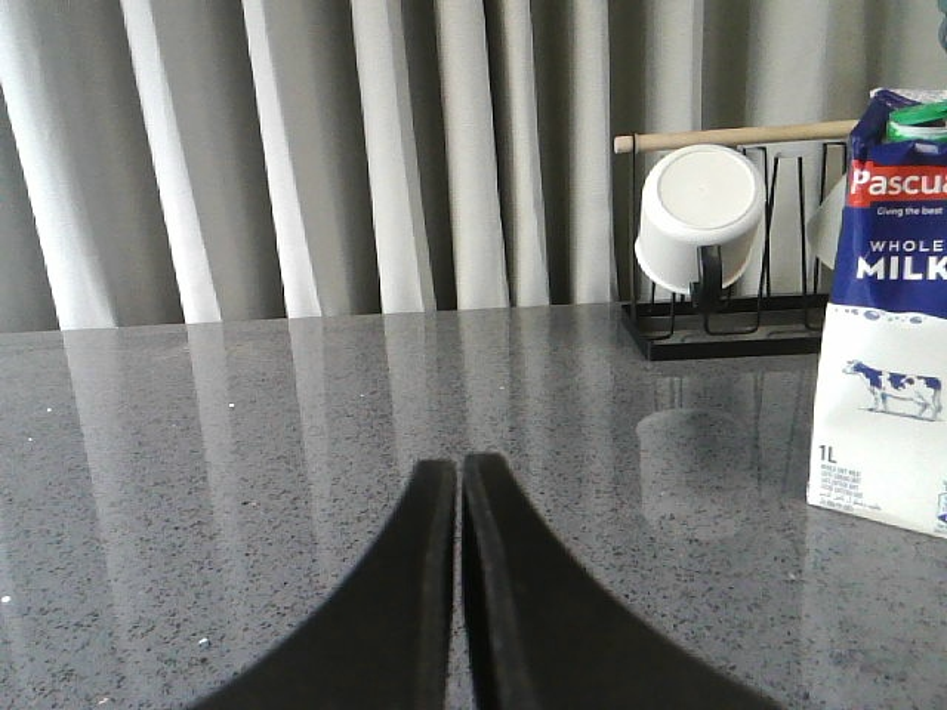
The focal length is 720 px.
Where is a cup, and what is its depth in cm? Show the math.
Location: (702, 193)
Endpoints: (673, 291), (722, 147)
Size in pixels = sqrt((722 - 673)^2 + (291 - 147)^2) = 152 px
True size ≈ 11.9 cm
Distance from the camera = focal length * true size / size in pixels = 720 * 11.9 / 152 = 56.4 cm
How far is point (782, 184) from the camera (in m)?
0.666
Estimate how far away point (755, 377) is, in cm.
54.8
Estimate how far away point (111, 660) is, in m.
0.303
